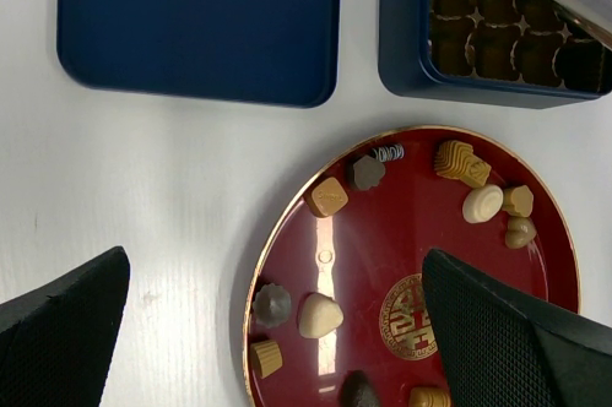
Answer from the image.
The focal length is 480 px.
Prompt: If x were measured rightward from the left edge, which of the blue lid and the image centre would have the higher x, the object or the centre?
A) the object B) the centre
Response: B

Prompt: Is the gripper's left side, from the camera's view, the side facing the blue lid?
A) yes B) no
Response: A

